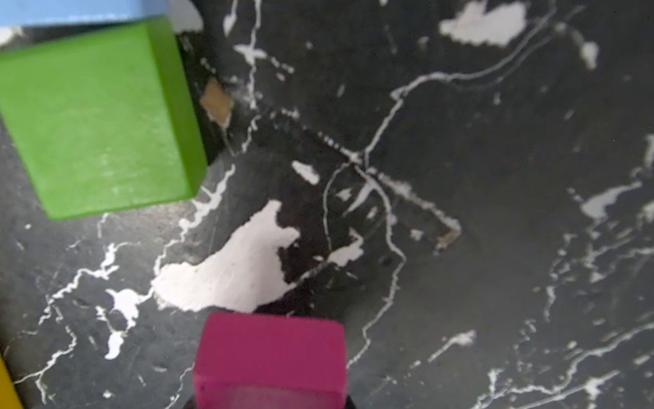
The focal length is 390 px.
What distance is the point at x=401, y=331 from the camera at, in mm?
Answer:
Roughly 108 mm.
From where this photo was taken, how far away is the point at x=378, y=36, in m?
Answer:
Roughly 0.07 m.
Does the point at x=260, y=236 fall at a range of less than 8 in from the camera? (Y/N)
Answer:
Y.
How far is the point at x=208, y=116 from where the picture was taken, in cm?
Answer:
Roughly 8 cm.
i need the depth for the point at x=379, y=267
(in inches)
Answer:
Roughly 4 in.
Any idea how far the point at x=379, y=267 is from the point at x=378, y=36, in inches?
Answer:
Roughly 2 in.
